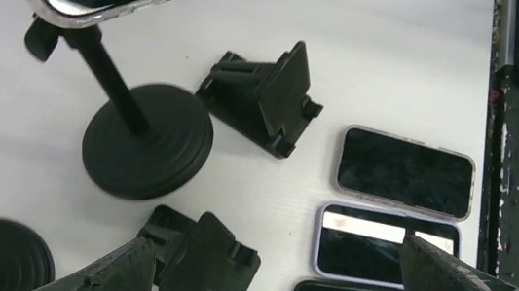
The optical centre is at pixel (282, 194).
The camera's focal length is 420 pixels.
(1) Taking the point where the gripper's fingers meet when closed as the origin, give the x, y, z location of the phone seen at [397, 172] in centimetres along the camera axes, x right, y down, z forward.
Solution: (12.3, -4.1, 29.1)
